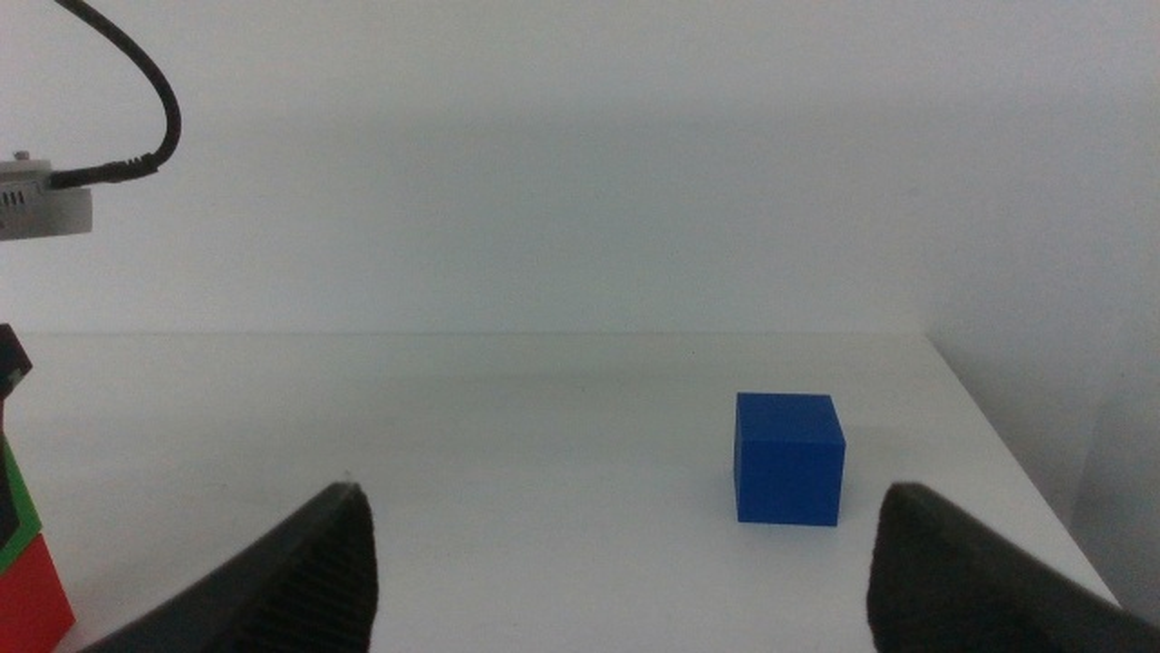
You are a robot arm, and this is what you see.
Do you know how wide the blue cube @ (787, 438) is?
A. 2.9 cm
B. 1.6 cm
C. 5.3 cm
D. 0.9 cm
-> C
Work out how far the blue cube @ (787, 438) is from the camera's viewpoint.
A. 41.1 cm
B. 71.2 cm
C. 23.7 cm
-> A
